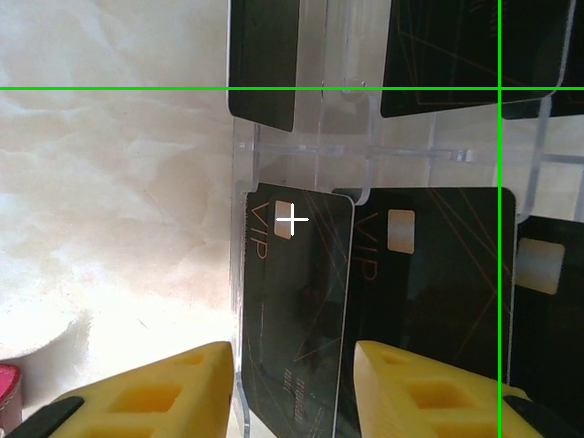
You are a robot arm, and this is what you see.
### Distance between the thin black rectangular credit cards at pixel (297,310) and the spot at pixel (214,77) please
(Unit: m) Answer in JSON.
{"answer_m": 0.083}

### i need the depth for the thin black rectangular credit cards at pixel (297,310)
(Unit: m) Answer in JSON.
{"answer_m": 0.105}

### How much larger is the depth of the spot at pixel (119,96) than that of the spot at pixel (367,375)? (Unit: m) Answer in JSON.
{"answer_m": 0.040}

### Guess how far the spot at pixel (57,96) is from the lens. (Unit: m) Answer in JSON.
{"answer_m": 0.116}

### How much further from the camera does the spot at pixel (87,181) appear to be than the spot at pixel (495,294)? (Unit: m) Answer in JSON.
{"answer_m": 0.050}

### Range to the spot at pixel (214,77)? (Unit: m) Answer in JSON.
{"answer_m": 0.123}

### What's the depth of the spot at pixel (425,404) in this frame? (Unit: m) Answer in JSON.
{"answer_m": 0.072}

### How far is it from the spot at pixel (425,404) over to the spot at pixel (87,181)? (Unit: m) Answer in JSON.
{"answer_m": 0.121}

